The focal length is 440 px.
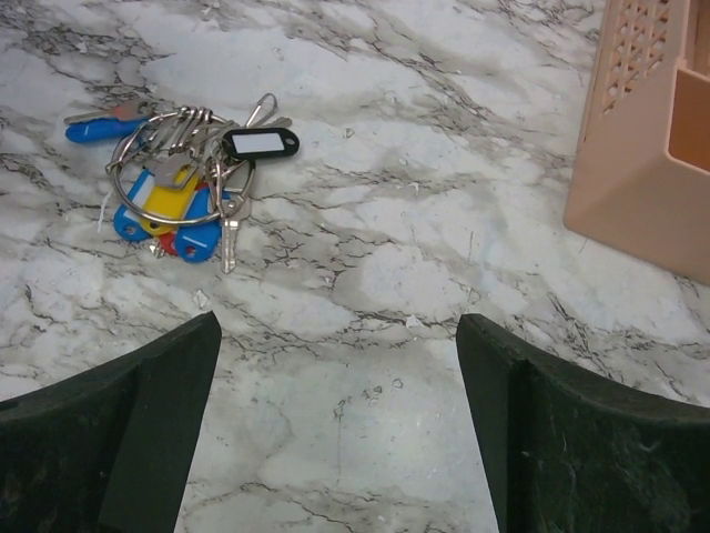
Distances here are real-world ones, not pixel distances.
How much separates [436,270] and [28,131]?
26.2cm

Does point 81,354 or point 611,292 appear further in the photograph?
point 611,292

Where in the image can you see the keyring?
[166, 167]

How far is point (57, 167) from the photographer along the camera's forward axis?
0.257 m

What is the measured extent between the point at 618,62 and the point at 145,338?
1.188 feet

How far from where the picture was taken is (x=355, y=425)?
23.7 centimetres

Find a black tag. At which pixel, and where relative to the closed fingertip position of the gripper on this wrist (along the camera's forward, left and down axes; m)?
[261,142], offset (0.121, 0.053, -0.096)

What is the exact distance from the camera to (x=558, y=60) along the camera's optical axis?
1.131ft

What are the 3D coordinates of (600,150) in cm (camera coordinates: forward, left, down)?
(28.2, -15.9, -7.7)

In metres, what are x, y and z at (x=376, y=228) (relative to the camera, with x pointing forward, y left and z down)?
(0.275, -0.012, -0.025)

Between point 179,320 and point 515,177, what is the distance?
23.6 cm

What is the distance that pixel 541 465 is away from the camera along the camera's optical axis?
0.086 m

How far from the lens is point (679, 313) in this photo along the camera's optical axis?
0.947 feet

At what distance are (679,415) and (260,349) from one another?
0.207 m

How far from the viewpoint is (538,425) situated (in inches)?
3.43

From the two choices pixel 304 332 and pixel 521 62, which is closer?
pixel 304 332

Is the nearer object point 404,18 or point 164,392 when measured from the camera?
point 164,392

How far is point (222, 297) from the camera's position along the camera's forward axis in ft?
0.813

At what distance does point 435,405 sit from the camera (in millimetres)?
246
